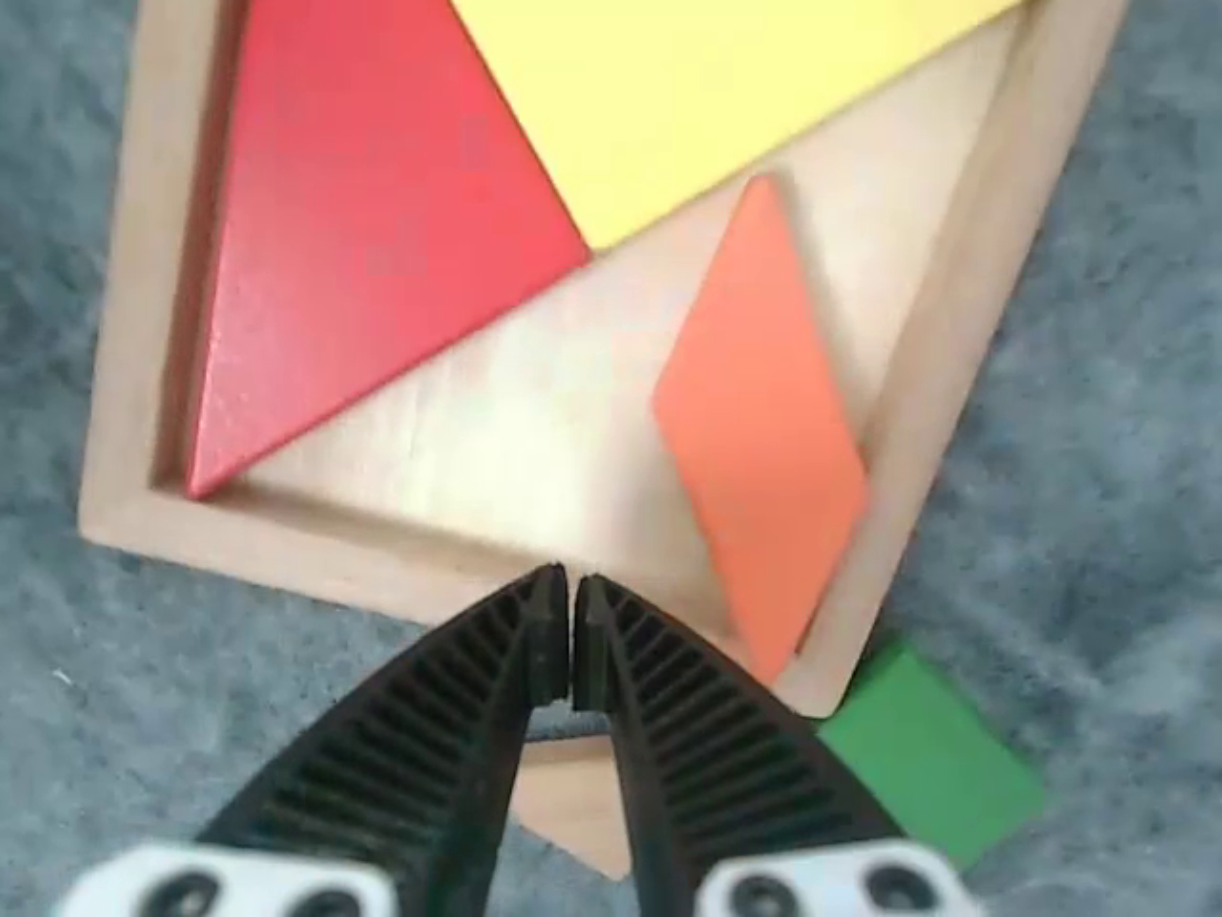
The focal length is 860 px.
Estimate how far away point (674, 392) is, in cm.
12.7
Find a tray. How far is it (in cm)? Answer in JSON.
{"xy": [155, 518], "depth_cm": 12.6}
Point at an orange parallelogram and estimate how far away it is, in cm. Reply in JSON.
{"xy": [764, 430], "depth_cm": 12.7}
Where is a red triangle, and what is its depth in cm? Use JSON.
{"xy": [365, 213], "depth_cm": 11.8}
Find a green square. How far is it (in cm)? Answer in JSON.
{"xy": [930, 751], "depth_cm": 14.0}
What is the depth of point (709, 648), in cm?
10.4
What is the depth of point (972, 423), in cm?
13.6
